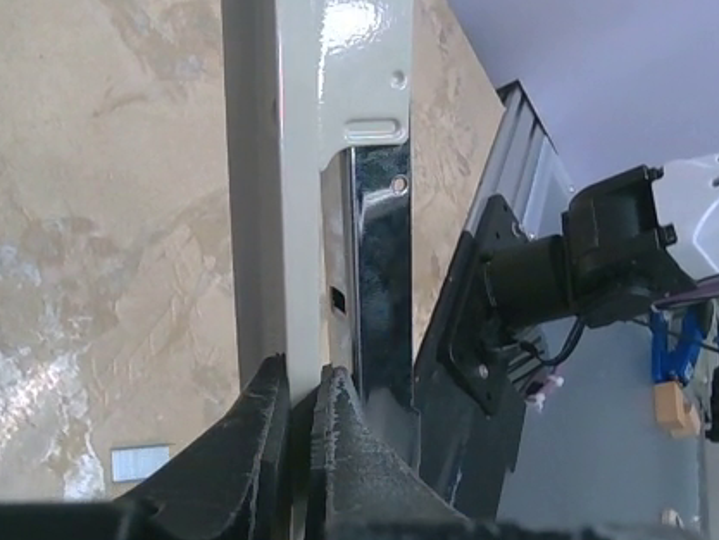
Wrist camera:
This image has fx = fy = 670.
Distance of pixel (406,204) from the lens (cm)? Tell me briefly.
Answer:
Depth: 13.1 cm.
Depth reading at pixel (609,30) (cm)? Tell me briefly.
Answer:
About 65.9 cm from the camera.
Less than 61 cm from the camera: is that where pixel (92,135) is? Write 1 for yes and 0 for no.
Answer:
1
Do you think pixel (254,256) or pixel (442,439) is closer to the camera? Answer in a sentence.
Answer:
Pixel (254,256) is the nearer one.
